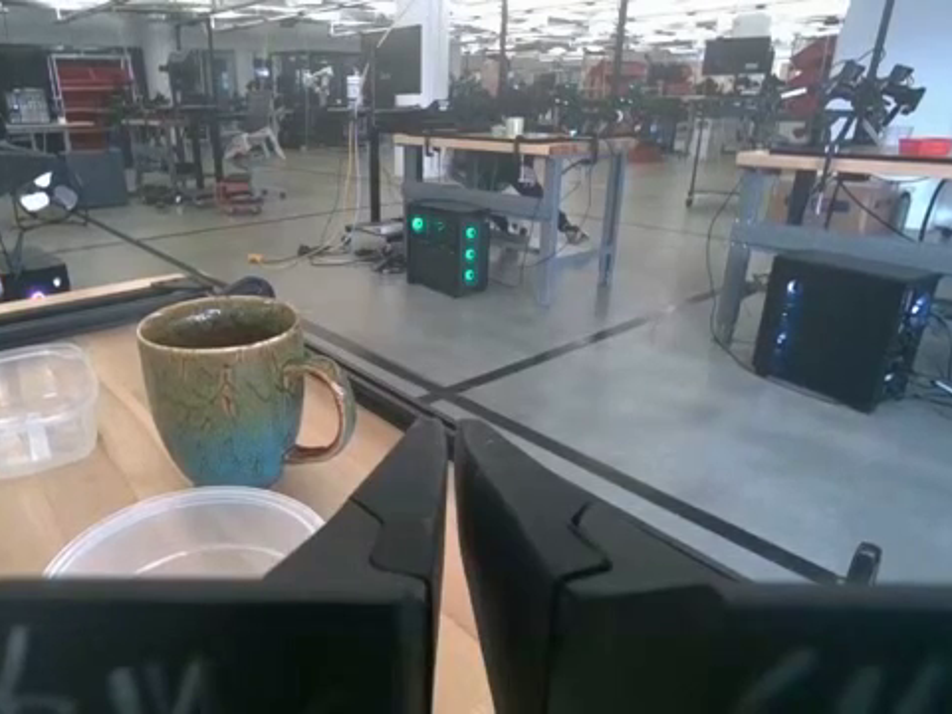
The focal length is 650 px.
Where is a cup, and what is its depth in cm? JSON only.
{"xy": [225, 359], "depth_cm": 36.1}
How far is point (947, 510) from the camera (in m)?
1.857
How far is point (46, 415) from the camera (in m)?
0.448
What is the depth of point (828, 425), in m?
2.326
